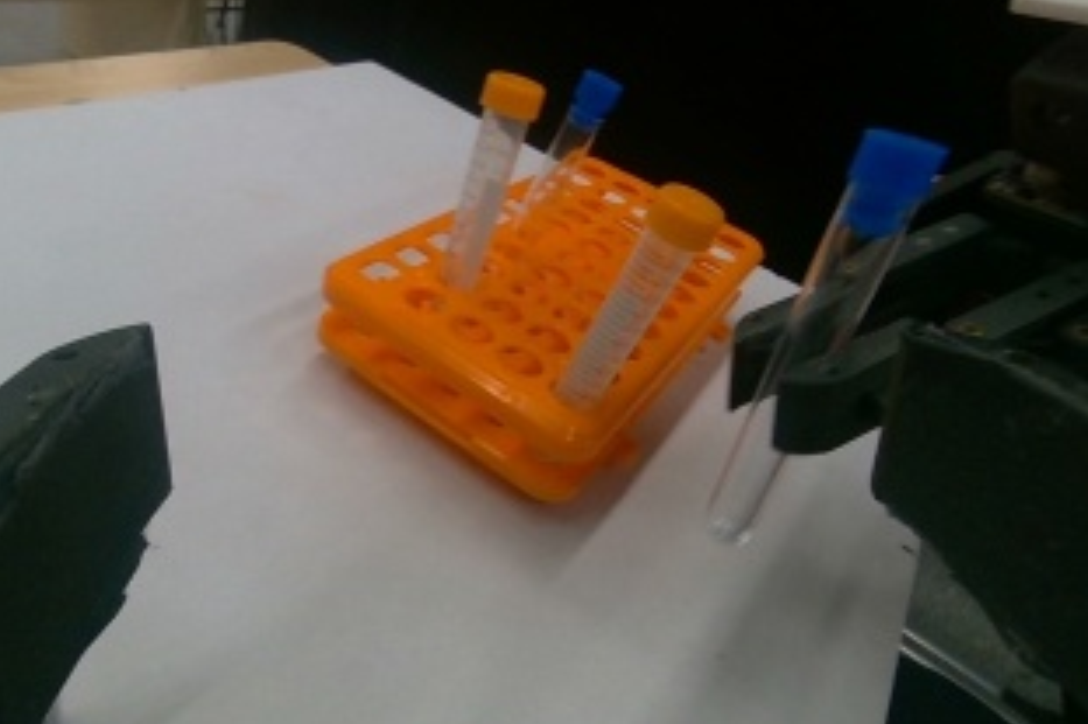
Teleop here, how wide is the orange cap @ x=683, y=215 so I can set the jaws? Tell me briefly. -> It measures about 0.020 meters.
Which of these is closer to the viewer: the orange rack or the orange cap @ x=683, y=215? Tell me briefly. -> The orange cap, it seems.
